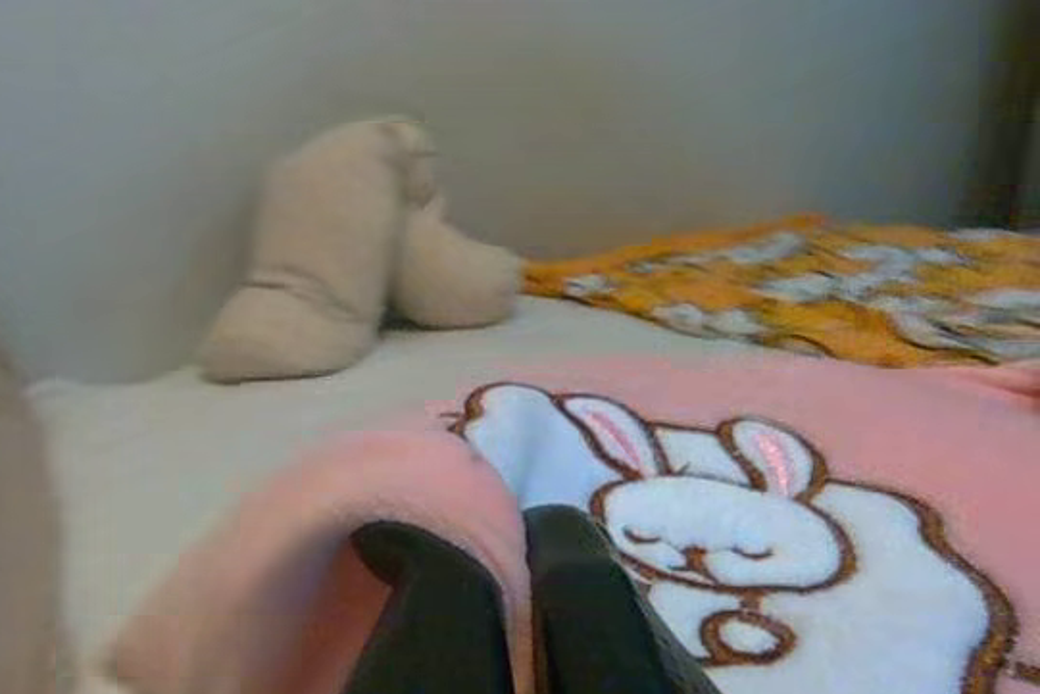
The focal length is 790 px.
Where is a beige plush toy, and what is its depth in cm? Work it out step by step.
Pixel: (354, 239)
Edges: (308, 143), (371, 347)
Size in the image = sqrt((371 - 308)^2 + (347 - 143)^2) = 214 px
Physical size ≈ 28.0 cm
Distance = focal length * physical size / size in the image = 790 * 28.0 / 214 = 103.4 cm
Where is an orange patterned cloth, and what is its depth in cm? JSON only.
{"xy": [862, 293], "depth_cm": 107.3}
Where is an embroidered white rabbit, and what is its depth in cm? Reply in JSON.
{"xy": [819, 594], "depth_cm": 12.0}
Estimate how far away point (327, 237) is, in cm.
101.2
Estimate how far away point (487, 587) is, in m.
0.07
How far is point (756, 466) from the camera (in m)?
0.13
